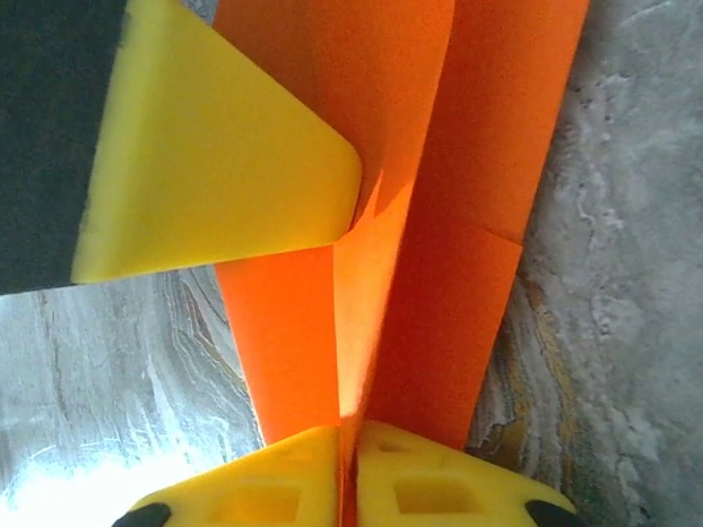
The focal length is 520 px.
1. Guess how far point column 357, row 488 is from the lens. (in millimeters)
Close to 76 mm.
2. From where this photo was taken, how far away is point column 490, row 481 in millimeters?
69 mm, roughly.
3. Calculate the distance from point column 490, row 481 to point column 465, row 92. (in millimeters)
approx 58 mm
4. What's the camera's distance to point column 532, row 290 in millimeters?
The camera is 79 mm from point column 532, row 290.
5. If I'm looking through this camera, how far away is point column 465, row 92 in millimeters?
Maybe 82 mm.
